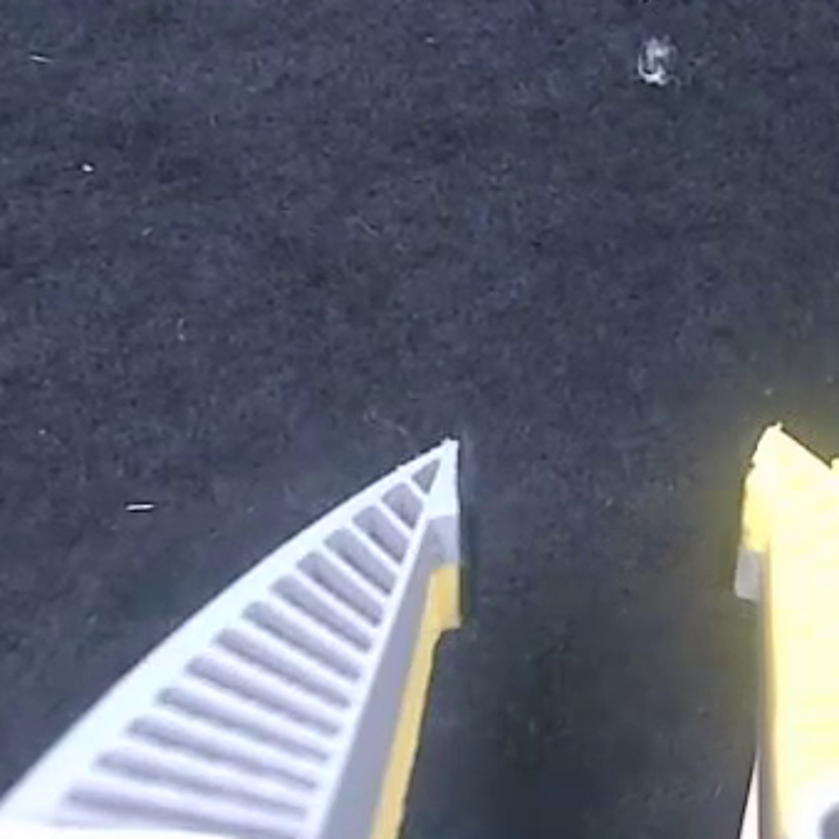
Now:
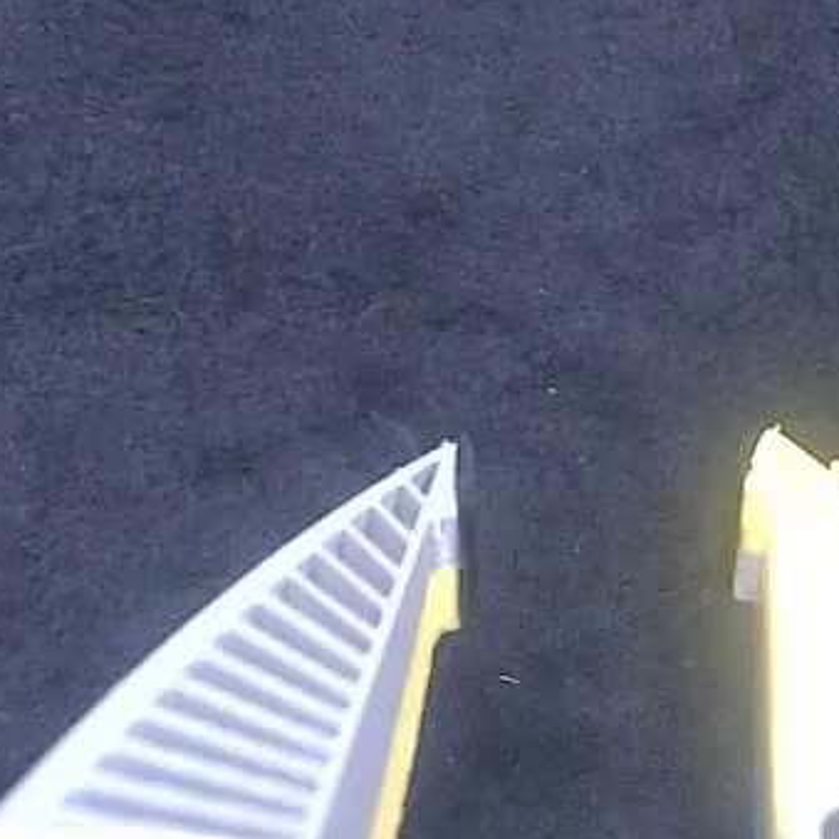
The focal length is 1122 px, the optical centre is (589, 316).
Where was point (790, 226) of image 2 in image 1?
out of view
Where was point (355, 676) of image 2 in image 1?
on the gripper
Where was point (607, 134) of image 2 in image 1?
out of view
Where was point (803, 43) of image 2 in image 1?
out of view
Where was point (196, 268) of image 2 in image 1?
out of view
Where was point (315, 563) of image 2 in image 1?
on the gripper
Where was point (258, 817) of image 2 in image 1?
on the gripper
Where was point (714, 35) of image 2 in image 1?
out of view
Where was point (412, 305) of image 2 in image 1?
out of view
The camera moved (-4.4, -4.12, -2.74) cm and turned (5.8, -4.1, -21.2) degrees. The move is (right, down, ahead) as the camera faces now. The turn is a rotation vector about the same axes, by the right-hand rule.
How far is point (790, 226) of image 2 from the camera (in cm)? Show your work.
Same point in image 1: out of view, so can't triangulate
Depth ≈ 22.9 cm
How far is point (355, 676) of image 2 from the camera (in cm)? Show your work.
Same point in image 1: it moves with the camera, so can't triangulate
Depth ≈ 9.4 cm
